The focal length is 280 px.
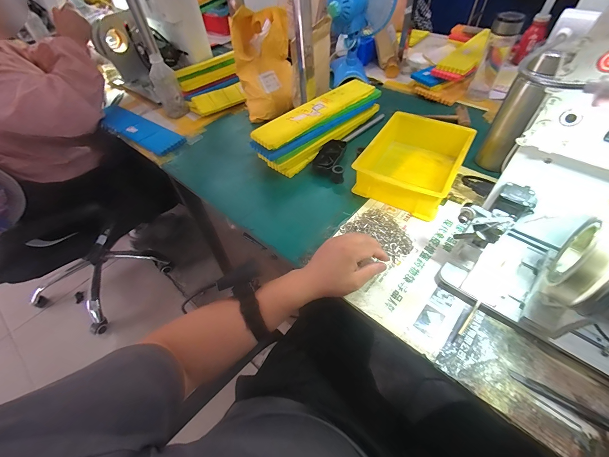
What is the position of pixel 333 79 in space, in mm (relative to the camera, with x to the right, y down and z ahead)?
(97, -492, 928)

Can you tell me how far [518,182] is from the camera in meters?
0.437

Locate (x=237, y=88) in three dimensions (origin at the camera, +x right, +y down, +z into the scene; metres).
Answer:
(-0.201, -0.422, 0.846)

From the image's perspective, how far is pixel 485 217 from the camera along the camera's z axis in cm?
37.2

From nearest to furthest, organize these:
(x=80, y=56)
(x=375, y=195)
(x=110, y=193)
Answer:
(x=375, y=195) → (x=80, y=56) → (x=110, y=193)

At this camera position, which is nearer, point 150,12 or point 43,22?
point 150,12

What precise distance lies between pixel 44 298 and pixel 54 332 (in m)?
0.162

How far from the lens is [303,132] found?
2.035 feet

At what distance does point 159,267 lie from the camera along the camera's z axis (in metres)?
1.313

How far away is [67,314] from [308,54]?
145.6cm

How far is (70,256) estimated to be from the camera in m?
0.933

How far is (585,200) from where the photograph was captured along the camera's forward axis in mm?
381

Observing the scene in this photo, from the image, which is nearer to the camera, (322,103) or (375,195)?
(375,195)

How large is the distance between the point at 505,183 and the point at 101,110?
38.35 inches

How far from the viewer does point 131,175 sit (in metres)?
0.998

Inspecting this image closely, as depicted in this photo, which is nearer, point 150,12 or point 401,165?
point 401,165

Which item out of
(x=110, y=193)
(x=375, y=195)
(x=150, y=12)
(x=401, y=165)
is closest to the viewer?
(x=375, y=195)

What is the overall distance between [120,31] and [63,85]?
0.302 meters

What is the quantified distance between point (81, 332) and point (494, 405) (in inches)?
61.58

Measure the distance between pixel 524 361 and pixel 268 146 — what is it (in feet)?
1.795

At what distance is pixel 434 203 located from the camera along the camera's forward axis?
50.3 cm

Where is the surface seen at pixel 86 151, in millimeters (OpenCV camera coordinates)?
(-676, -238, 875)

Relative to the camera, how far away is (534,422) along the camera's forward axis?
0.333 metres
